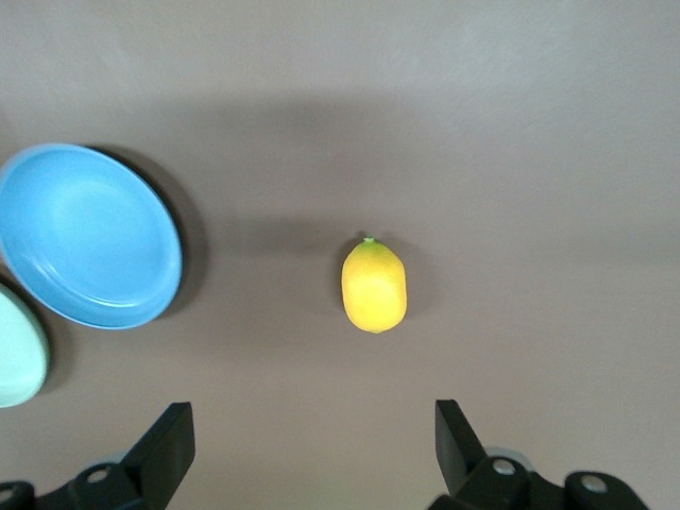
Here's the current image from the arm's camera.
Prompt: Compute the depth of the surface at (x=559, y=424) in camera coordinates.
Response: 46.8 cm

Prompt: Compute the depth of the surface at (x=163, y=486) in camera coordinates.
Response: 12.3 cm

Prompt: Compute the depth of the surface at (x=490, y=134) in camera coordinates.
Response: 36.2 cm

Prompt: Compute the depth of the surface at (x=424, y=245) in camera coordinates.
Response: 40.8 cm

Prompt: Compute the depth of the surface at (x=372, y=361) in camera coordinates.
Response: 46.7 cm

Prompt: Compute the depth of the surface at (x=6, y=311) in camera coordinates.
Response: 49.7 cm

